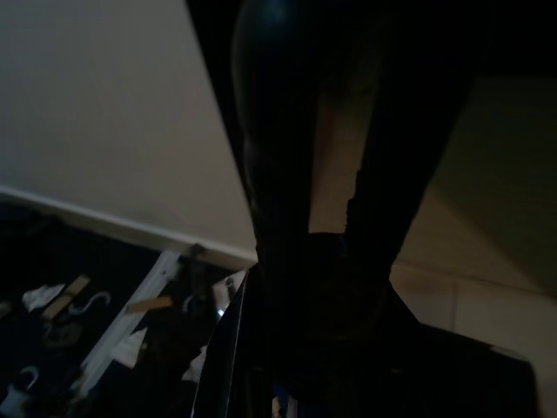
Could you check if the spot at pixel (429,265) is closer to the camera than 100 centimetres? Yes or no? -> yes
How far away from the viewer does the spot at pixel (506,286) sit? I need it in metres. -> 0.816 metres
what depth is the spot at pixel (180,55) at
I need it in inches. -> 20.2 inches
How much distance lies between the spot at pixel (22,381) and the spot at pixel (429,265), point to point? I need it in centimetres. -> 99.9 centimetres
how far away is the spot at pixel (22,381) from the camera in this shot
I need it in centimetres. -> 81.4 centimetres
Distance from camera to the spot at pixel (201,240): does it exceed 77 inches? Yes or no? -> no
